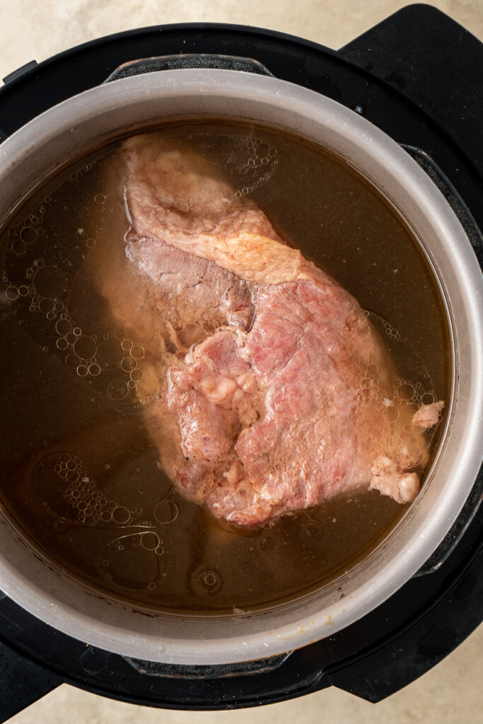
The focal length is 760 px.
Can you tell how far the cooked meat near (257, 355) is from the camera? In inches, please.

12.5 inches

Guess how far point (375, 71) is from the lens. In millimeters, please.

291 millimeters

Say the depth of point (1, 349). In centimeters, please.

31.7 centimeters

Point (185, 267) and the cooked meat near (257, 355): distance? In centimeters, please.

4.8 centimeters

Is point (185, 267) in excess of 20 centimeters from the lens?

yes

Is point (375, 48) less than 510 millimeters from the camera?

yes

